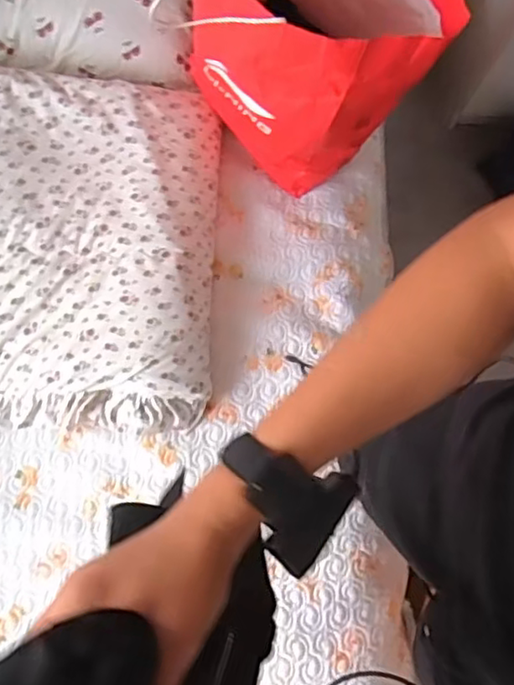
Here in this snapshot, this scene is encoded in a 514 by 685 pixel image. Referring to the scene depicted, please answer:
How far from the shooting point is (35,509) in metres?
0.932

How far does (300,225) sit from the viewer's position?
1.013 meters

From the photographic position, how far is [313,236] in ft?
3.308

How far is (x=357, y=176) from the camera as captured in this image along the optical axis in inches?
41.11

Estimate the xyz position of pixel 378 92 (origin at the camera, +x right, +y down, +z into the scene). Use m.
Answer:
(0.153, -0.318, 0.780)

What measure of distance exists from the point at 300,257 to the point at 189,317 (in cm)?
21.5

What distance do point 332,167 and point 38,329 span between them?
1.676 feet

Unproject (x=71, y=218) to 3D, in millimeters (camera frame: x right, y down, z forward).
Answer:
(-274, -186, 912)

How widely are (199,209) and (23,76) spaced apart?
1.089 feet

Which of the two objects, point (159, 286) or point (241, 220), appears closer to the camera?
point (159, 286)

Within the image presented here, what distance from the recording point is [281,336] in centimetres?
97.8

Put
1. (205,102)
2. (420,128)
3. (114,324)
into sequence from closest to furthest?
1. (114,324)
2. (205,102)
3. (420,128)

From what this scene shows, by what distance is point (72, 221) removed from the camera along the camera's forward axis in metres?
0.913

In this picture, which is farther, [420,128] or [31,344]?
[420,128]

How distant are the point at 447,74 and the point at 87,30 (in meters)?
0.814

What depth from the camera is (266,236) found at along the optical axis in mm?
1007

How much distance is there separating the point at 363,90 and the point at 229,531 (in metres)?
0.582

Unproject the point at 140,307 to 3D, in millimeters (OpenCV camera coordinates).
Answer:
(-166, -53, 889)

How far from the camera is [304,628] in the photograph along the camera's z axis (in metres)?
0.916

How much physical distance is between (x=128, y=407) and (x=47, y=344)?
0.476 ft

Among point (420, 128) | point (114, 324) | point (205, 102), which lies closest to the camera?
point (114, 324)

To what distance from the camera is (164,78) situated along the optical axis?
3.285ft
